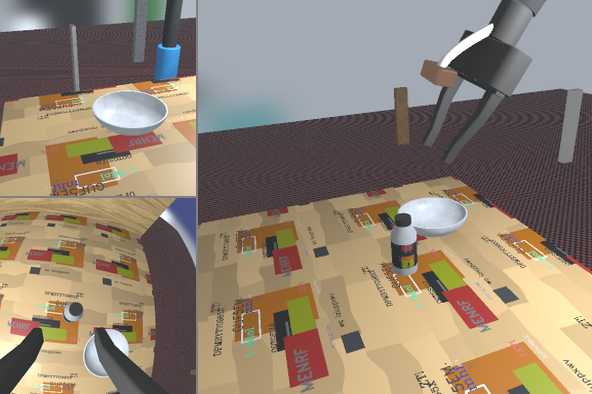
Q: Quick check: how far is the bottle at (74, 311) from the bowl at (93, 354) (centimeters)? Format: JSON
A: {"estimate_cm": 17.9}
Q: Give the depth of the bowl at (93, 354) relative to the camera. (Unit: centimeters) Format: JSON
A: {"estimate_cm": 31.5}
Q: Give me the depth of pixel (44, 238). (Unit: centimeters) Format: JSON
A: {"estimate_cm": 38.0}
Q: Need depth of pixel (43, 239) from the camera. (Unit: centimeters) Format: JSON
A: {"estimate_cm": 37.7}
Q: the camera and the bottle at (74, 311) more than 9 cm apart? Format: JSON
A: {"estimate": true}
Q: Pick the nearer of pixel (132, 250) and pixel (102, 270). Format: JSON
A: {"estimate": "pixel (102, 270)"}
Q: How far away from the viewer does pixel (156, 286) sit (centimeters)? Format: JSON
A: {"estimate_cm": 158.7}
